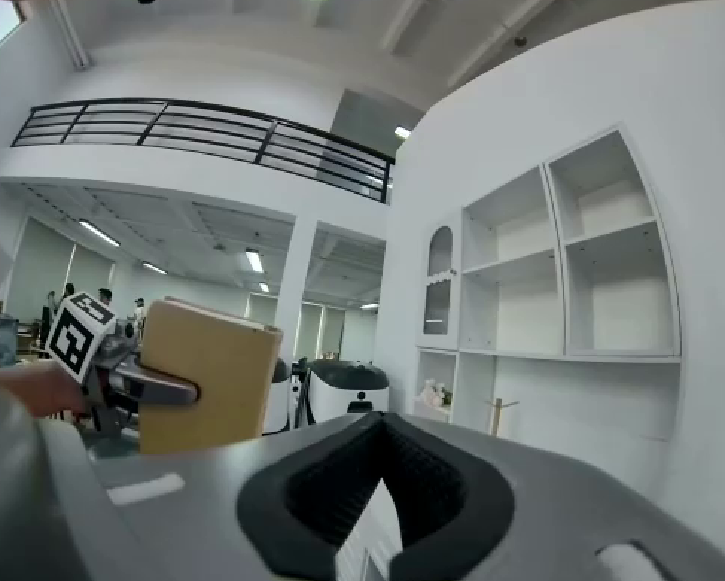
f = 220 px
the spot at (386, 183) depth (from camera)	8.5 feet
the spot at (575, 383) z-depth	1.7 feet
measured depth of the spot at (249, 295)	18.3 feet
